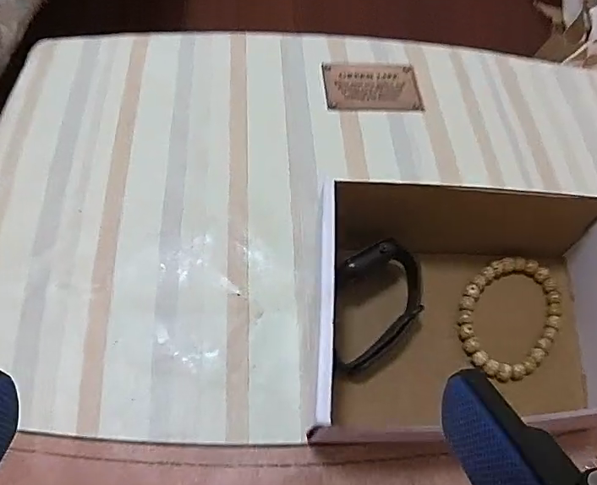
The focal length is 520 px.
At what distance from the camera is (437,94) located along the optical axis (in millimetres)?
387

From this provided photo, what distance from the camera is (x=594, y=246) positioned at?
284mm

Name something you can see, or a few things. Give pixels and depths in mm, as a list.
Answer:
- bare striped cloth (139, 240): 314 mm

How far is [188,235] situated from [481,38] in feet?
3.480

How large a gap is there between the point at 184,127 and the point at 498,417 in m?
0.314

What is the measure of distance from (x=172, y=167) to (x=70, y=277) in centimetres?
10.1

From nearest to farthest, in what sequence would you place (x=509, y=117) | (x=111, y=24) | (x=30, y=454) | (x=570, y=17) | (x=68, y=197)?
(x=30, y=454) < (x=68, y=197) < (x=509, y=117) < (x=570, y=17) < (x=111, y=24)

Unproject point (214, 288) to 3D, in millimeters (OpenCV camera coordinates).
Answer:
(-49, 27, 302)

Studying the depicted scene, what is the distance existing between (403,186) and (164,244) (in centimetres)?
15.0

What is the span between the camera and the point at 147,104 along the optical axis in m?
0.367

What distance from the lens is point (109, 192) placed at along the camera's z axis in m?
0.329

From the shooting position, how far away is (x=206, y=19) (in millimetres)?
1084

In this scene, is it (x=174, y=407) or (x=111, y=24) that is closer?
(x=174, y=407)

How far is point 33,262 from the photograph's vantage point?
0.987 feet

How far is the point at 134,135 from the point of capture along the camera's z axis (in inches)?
13.86

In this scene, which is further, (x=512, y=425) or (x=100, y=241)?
(x=100, y=241)

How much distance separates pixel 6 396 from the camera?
0.095m

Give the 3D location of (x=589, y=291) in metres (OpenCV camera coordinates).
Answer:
(0.184, 0.032, 0.289)
